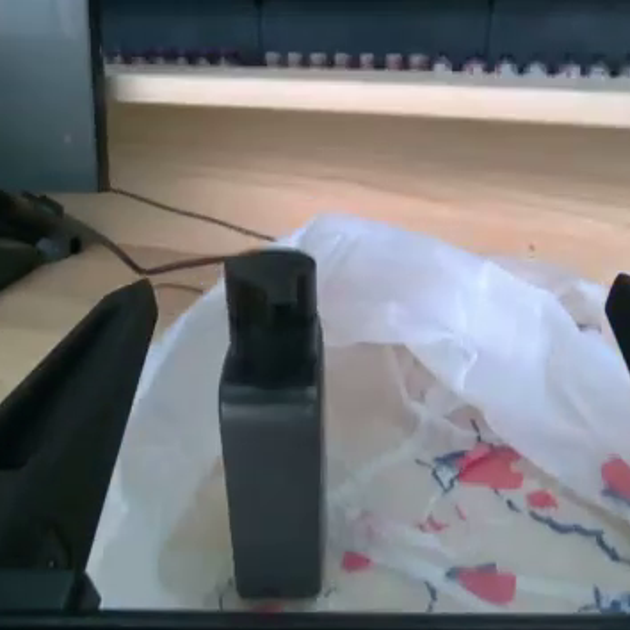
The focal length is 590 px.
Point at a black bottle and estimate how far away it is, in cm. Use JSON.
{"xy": [271, 385], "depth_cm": 19.9}
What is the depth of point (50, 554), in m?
0.08
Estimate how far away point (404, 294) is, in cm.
34.4
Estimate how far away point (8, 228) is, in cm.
58.2
